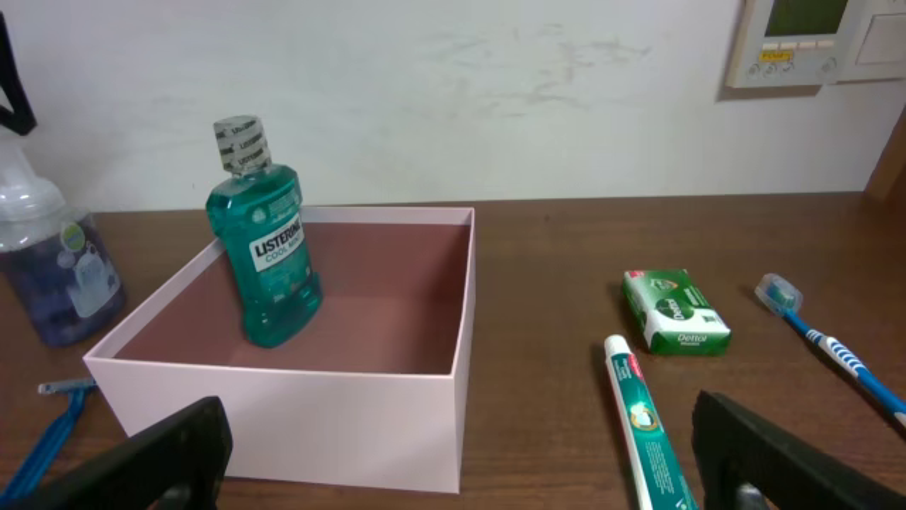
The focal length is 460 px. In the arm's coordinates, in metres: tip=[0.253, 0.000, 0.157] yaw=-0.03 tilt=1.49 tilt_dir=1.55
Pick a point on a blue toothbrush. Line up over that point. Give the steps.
Blue toothbrush: pixel (779, 295)
Going straight down, the gripper lands: below the picture
Gap right in the picture ≈ 0.275 m
Gap up in the picture ≈ 0.260 m
Picture right, in the arm's axes = (cos(yaw), sin(yaw)) = (cos(-0.03), sin(-0.03)) = (1.000, -0.030)
Picture up, in the arm's axes = (-sin(yaw), cos(yaw)) = (0.030, 1.000)
Move = gap right * picture right + gap up * picture up = 0.275 * (1.000, -0.030) + 0.260 * (0.030, 1.000) = (0.283, 0.252) m
New position = tip + move = (0.253, 0.000) + (0.283, 0.252) = (0.536, 0.252) m
Distance to move = sqrt(0.283^2 + 0.252^2) = 0.379 m
Lined up already (within 0.02 m)? 0.379 >= 0.02, so no
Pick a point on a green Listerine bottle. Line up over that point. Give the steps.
Green Listerine bottle: pixel (256, 199)
Going straight down, the gripper lands: below the picture
Gap right in the picture ≈ -0.137 m
Gap up in the picture ≈ 0.228 m
Picture right, in the arm's axes = (cos(yaw), sin(yaw)) = (cos(-0.03), sin(-0.03)) = (1.000, -0.030)
Picture up, in the arm's axes = (-sin(yaw), cos(yaw)) = (0.030, 1.000)
Move = gap right * picture right + gap up * picture up = -0.137 * (1.000, -0.030) + 0.228 * (0.030, 1.000) = (-0.130, 0.232) m
New position = tip + move = (0.253, 0.000) + (-0.130, 0.232) = (0.123, 0.232) m
Distance to move = sqrt((-0.130)^2 + 0.232^2) = 0.266 m
Lined up already (within 0.02 m)? 0.266 >= 0.02, so no
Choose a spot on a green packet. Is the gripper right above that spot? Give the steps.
Green packet: pixel (684, 327)
Going straight down, the gripper lands: below the picture
Gap right in the picture ≈ 0.169 m
Gap up in the picture ≈ 0.206 m
Picture right, in the arm's axes = (cos(yaw), sin(yaw)) = (cos(-0.03), sin(-0.03)) = (1.000, -0.030)
Picture up, in the arm's axes = (-sin(yaw), cos(yaw)) = (0.030, 1.000)
Move = gap right * picture right + gap up * picture up = 0.169 * (1.000, -0.030) + 0.206 * (0.030, 1.000) = (0.175, 0.201) m
New position = tip + move = (0.253, 0.000) + (0.175, 0.201) = (0.428, 0.201) m
Distance to move = sqrt(0.175^2 + 0.201^2) = 0.267 m
Lined up (within 0.02 m)? 0.267 >= 0.02, so no
